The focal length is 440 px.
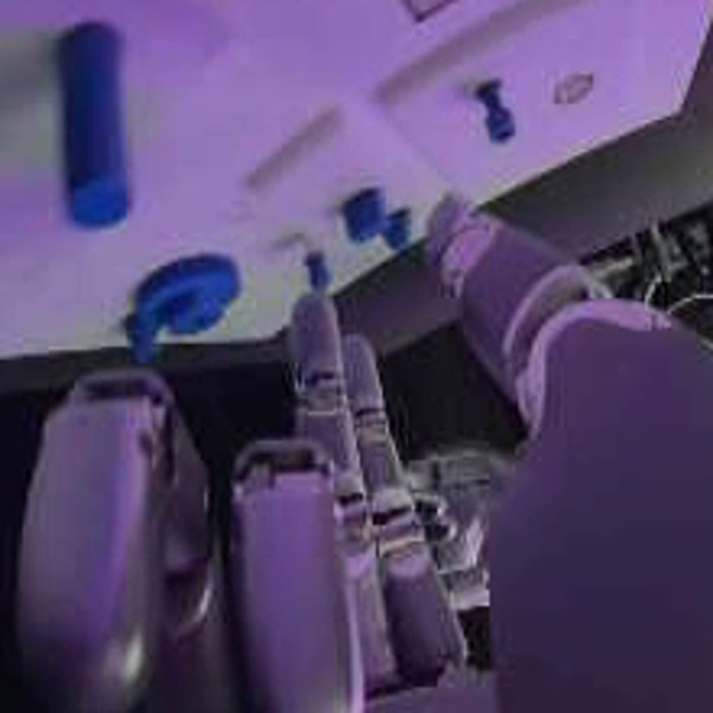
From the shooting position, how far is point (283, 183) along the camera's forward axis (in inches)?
8.30

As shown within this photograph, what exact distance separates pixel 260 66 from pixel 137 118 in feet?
0.144

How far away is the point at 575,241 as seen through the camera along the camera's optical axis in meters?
0.501

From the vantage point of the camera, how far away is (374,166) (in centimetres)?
22.1

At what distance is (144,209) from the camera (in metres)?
0.186

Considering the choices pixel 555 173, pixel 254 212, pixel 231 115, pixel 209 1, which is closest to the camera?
pixel 209 1

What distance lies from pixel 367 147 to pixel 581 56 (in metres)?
0.107

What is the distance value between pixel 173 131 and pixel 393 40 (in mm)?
83

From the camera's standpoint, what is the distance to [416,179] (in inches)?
9.65

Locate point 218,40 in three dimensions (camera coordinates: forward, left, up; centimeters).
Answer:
(12.6, 4.7, 7.9)

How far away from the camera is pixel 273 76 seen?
14.8 cm

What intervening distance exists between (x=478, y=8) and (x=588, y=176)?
0.241 meters

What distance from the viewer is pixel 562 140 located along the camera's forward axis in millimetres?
248

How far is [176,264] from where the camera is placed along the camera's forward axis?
0.782 ft

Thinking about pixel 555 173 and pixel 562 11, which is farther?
pixel 555 173

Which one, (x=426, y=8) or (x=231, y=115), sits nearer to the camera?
(x=426, y=8)

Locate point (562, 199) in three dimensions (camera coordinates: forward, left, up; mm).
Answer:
(359, -181, 120)
